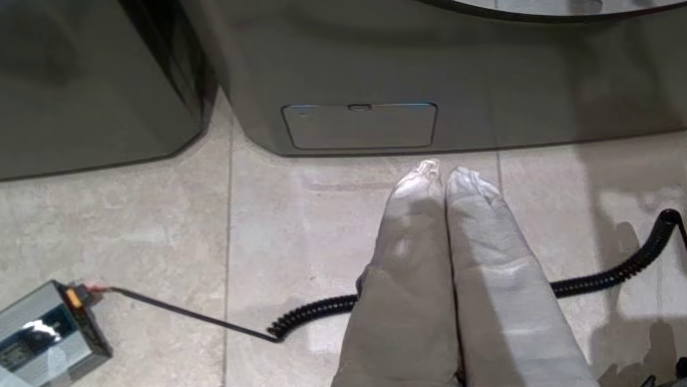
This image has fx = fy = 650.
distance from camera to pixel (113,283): 0.777 m
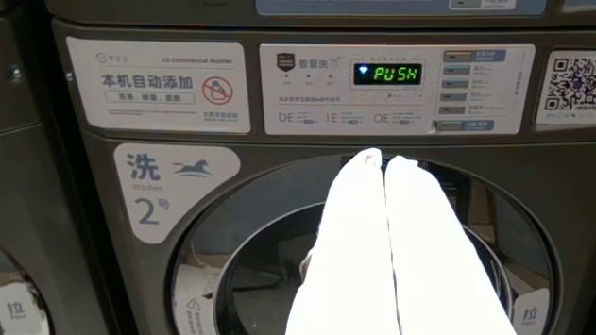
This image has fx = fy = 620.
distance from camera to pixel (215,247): 0.803 m
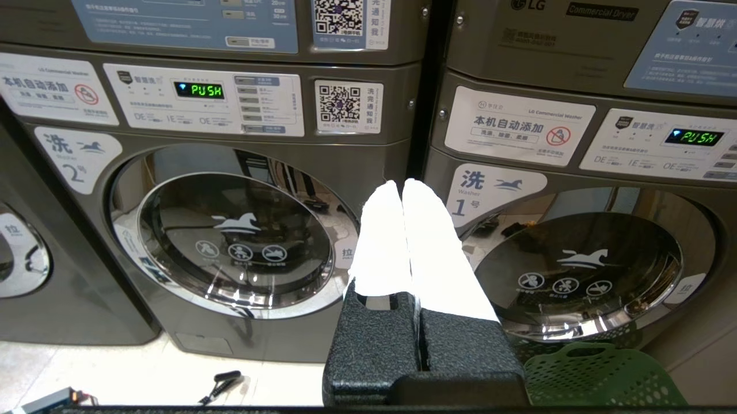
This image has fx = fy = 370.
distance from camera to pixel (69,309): 1.040 m
